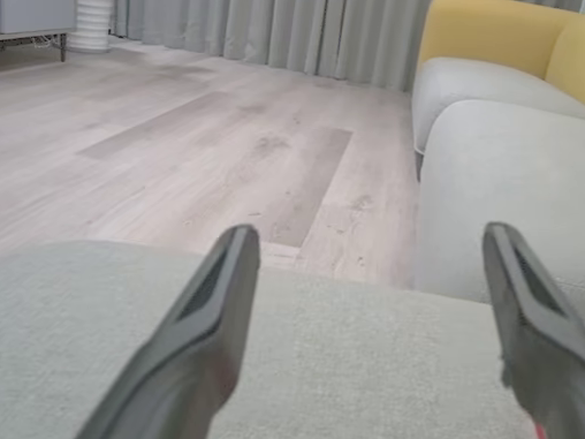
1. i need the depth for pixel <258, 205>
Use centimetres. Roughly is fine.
Maybe 149 cm.
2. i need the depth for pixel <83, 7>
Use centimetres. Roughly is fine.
Maybe 296 cm.
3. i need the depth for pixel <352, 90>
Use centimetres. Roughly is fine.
Maybe 326 cm.
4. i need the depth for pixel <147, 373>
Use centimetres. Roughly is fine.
Maybe 8 cm.
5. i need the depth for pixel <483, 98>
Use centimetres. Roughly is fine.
Maybe 161 cm.
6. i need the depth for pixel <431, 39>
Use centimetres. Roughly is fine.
Maybe 274 cm.
